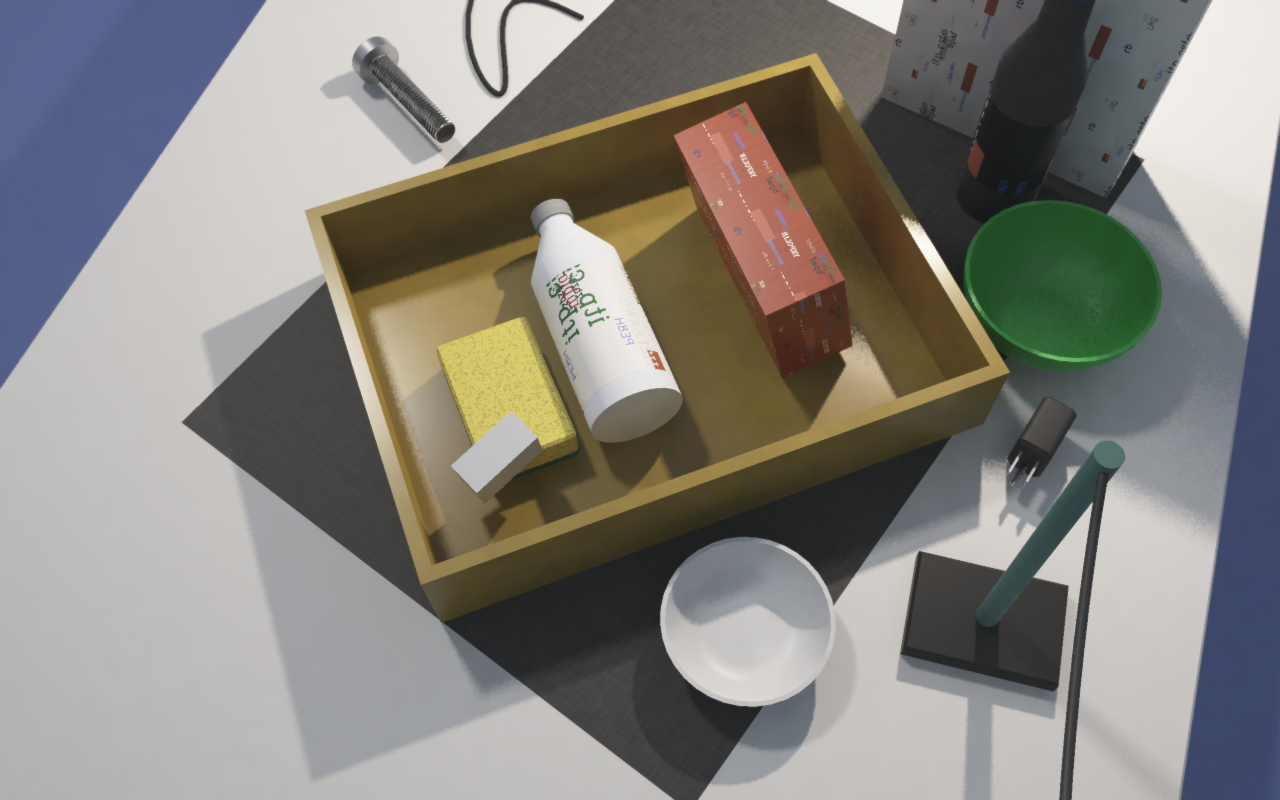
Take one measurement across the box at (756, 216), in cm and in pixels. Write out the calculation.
Physical size ≈ 18.8 cm
Endpoints: (708, 119), (827, 357)
Size in pixels = sqrt((827 - 708)^2 + (357 - 119)^2) = 266 px
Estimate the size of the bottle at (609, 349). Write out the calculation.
Physical size ≈ 19.1 cm
Endpoints: (548, 200), (644, 434)
Size in pixels = sqrt((644 - 548)^2 + (434 - 200)^2) = 253 px
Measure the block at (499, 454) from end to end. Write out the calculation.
Physical size ≈ 5.3 cm
Endpoints: (467, 484), (528, 428)
Size in pixels = sqrt((528 - 467)^2 + (484 - 428)^2) = 83 px
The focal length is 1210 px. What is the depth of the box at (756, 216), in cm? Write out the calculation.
Distance from the camera = focal length * physical size / size in pixels = 1210 * 18.8 / 266 = 85.5 cm
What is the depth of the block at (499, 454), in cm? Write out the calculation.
Distance from the camera = focal length * physical size / size in pixels = 1210 * 5.3 / 83 = 77.3 cm
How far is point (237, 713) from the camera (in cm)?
77.0
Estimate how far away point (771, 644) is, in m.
0.78
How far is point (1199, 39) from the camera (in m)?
1.02
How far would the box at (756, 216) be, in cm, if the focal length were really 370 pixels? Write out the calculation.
Distance from the camera = focal length * physical size / size in pixels = 370 * 18.8 / 266 = 26.2 cm
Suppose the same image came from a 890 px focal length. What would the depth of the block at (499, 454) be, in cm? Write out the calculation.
Distance from the camera = focal length * physical size / size in pixels = 890 * 5.3 / 83 = 56.8 cm
